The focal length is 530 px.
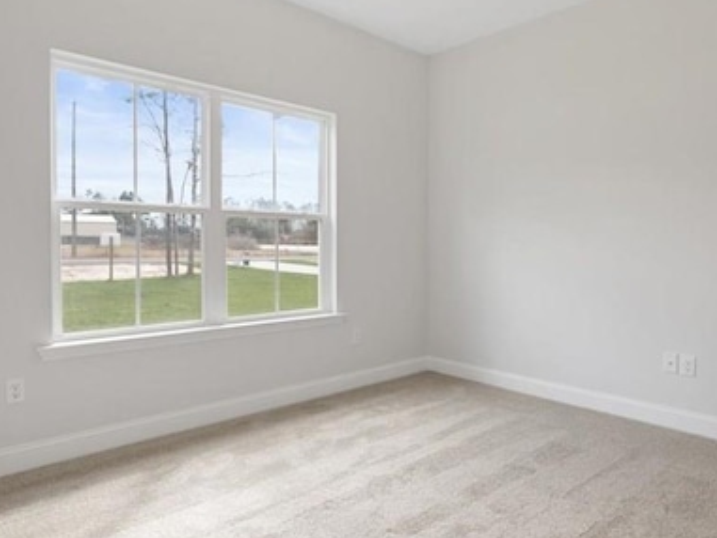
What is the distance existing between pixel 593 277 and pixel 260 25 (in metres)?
2.78

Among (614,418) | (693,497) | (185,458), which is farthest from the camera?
(614,418)

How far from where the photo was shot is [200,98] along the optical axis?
335cm

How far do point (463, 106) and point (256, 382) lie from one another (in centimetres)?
270

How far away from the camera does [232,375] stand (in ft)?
11.4

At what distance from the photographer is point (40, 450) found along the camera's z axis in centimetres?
276

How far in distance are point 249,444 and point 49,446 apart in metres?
0.98

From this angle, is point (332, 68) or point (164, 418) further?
point (332, 68)

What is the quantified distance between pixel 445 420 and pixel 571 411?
890 mm

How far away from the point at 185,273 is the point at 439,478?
6.28 feet

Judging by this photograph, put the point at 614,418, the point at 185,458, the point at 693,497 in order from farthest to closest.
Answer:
the point at 614,418 → the point at 185,458 → the point at 693,497

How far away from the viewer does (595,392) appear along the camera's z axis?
3571mm

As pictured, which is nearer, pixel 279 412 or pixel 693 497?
pixel 693 497

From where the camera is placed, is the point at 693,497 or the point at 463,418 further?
the point at 463,418

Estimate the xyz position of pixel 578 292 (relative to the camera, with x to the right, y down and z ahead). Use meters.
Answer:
(1.54, 0.16, 3.64)

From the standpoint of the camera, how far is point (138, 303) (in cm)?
317

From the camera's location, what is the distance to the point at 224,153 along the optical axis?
11.5ft

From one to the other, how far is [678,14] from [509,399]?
2.71 m

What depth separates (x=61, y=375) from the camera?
111 inches

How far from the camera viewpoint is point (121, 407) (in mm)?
3032

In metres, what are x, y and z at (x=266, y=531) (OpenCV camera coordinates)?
(-0.36, 1.03, 2.14)

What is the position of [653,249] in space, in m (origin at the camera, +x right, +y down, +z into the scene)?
(1.86, -0.13, 3.26)

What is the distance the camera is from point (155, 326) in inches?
127
